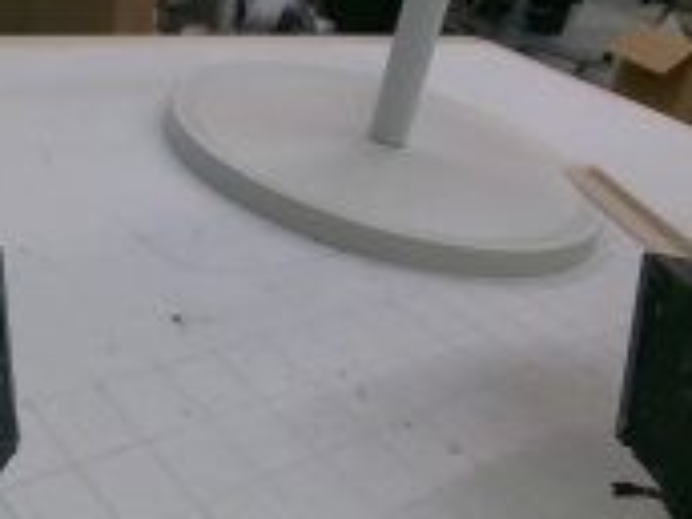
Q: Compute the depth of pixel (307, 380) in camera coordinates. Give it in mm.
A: 256 mm.
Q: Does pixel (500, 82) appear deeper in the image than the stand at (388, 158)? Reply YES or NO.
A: YES.
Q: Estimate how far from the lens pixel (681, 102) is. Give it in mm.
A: 2834 mm.
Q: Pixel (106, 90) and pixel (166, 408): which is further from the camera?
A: Pixel (106, 90).
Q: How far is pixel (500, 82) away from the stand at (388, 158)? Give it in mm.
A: 258 mm.
